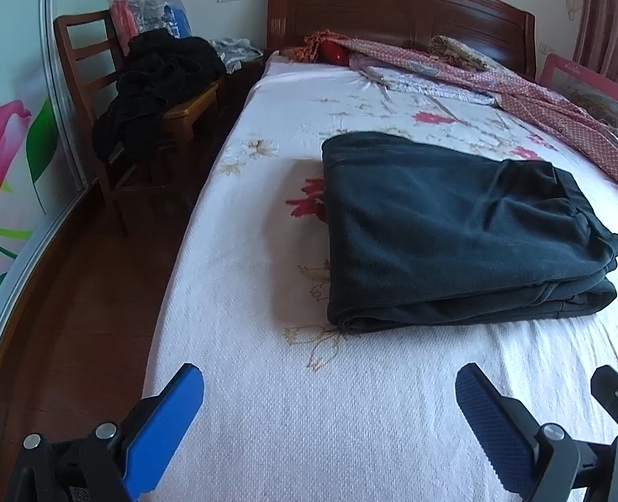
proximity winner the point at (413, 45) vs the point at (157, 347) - the point at (157, 347)
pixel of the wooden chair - (193, 105)
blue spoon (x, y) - no blue spoon visible
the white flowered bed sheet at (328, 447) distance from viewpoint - 0.142 metres
